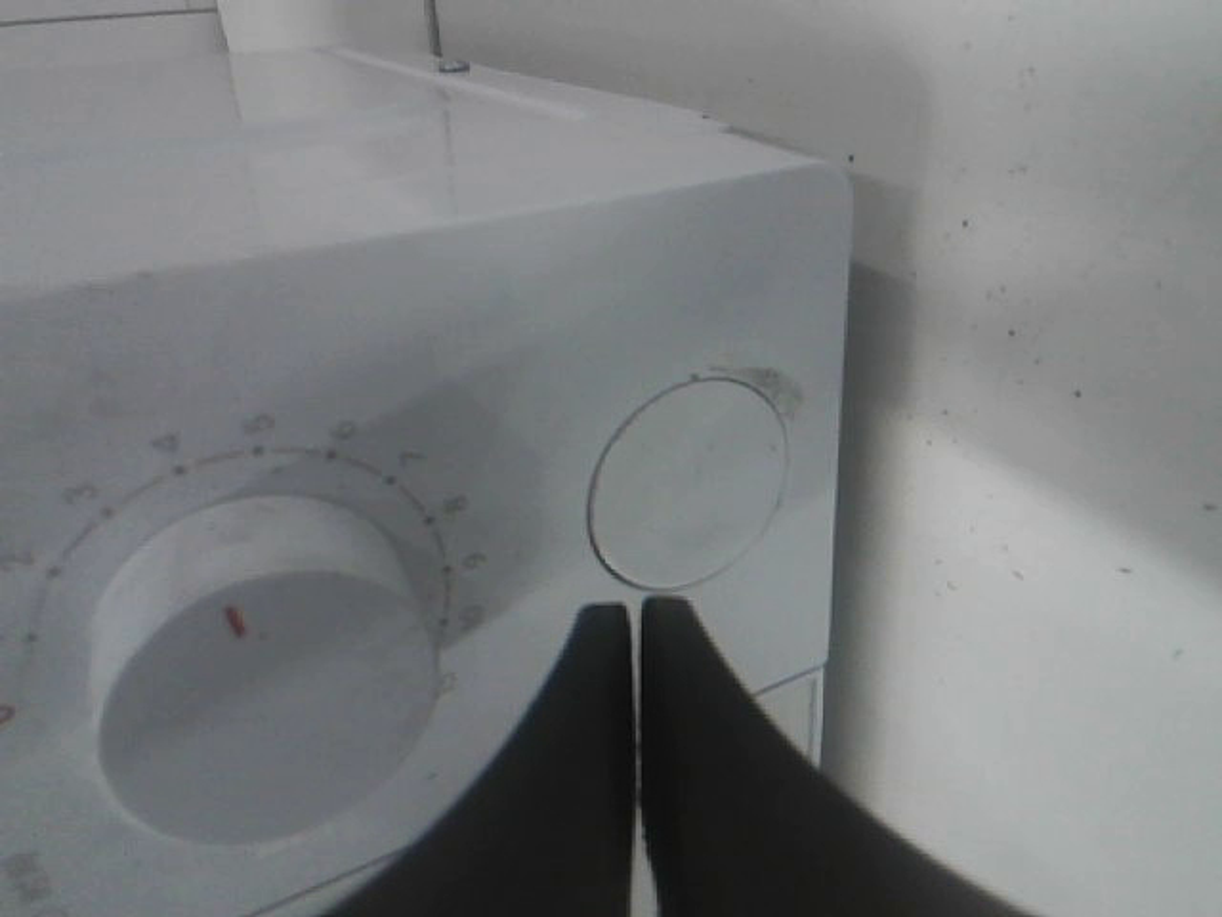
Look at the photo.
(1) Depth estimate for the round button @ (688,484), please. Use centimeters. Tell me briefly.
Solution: The range from the camera to the round button @ (688,484) is 14.3 centimeters.
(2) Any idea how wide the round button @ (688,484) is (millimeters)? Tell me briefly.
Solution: Edge to edge, the round button @ (688,484) spans 34 millimeters.
